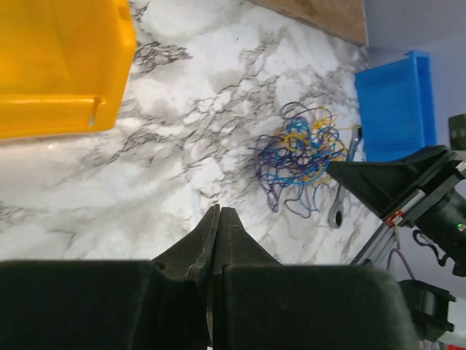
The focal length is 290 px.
1. In a horizontally flipped, selfie-style version of this photo, is the small silver wrench seen at <336, 214> on the right or left?
left
2. Moving the small silver wrench seen at <336, 214> away from the photo's centre by pulling: which side is the puller on, right or left?
right
